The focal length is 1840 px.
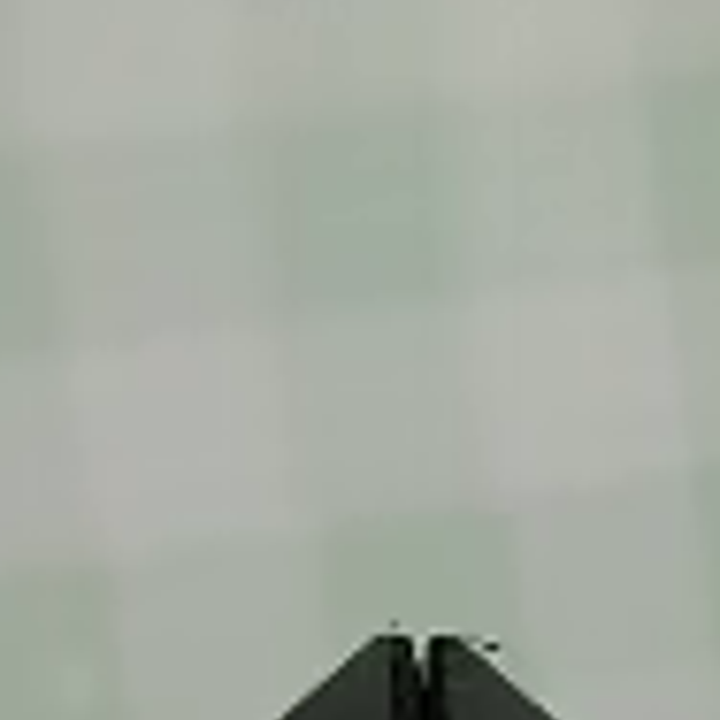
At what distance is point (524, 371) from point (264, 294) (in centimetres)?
5.4

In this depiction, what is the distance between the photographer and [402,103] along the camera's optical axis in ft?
1.19

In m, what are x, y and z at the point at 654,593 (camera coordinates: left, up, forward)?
(-0.059, -0.047, 0.367)

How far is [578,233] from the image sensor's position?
1.203 ft

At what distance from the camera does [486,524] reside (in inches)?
14.29

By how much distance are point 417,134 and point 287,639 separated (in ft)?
0.34

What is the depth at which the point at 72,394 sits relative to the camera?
353mm

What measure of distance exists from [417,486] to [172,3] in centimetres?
10.4

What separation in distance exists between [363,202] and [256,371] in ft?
0.13

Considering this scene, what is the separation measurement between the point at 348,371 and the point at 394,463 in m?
0.02

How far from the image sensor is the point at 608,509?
1.202ft

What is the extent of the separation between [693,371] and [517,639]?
65mm

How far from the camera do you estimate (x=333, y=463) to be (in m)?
0.36

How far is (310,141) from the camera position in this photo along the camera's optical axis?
0.36m

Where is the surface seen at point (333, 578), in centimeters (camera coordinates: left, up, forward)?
(0.5, -4.3, 35.9)

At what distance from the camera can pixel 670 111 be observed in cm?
36.9

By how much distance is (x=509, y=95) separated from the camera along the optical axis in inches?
14.37

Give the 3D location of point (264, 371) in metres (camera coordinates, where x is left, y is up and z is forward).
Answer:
(0.018, -0.002, 0.358)
